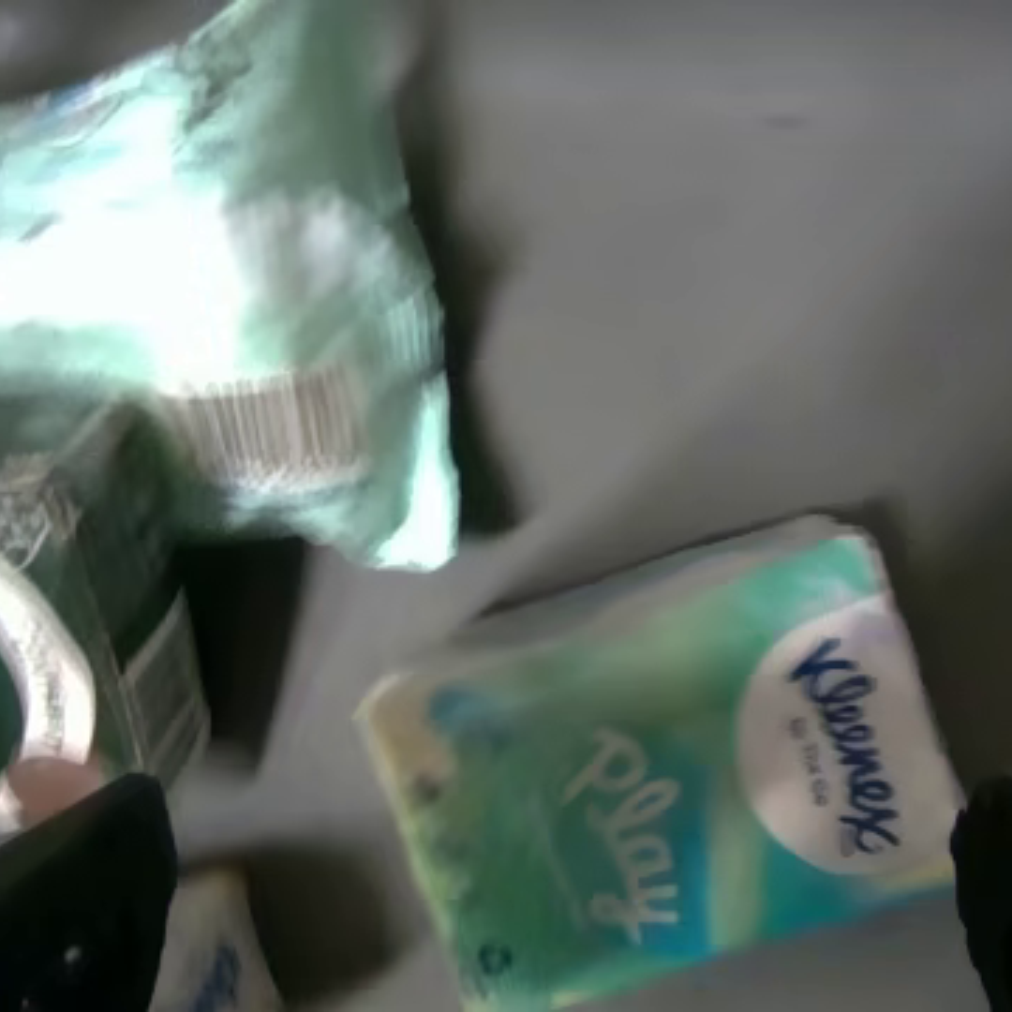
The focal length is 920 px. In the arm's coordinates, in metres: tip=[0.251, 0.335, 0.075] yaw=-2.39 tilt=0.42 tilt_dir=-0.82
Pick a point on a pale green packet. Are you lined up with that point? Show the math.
Pale green packet: pixel (664, 763)
Going straight down, the gripper lands at: (548, 752)
Offset right in the image ≈ 0.016 m
Offset up in the image ≈ -0.002 m
Image right, in the arm's axes = (cos(yaw), sin(yaw)) = (cos(-2.39), sin(-2.39)) = (-0.731, -0.683)
Image up, in the arm's axes = (-sin(yaw), cos(yaw)) = (0.683, -0.731)
Move = offset right · image right + offset up · image up = 0.016 · (-0.731, -0.683) + (-0.002) · (0.683, -0.731) = (-0.013, -0.009) m
Goal = tip + move = (0.251, 0.335) + (-0.013, -0.009) = (0.238, 0.326) m
Distance to move = √((-0.013)² + (-0.009)²) = 0.016 m
Lined up (within 0.02 m)? 0.016 < 0.02, so yes
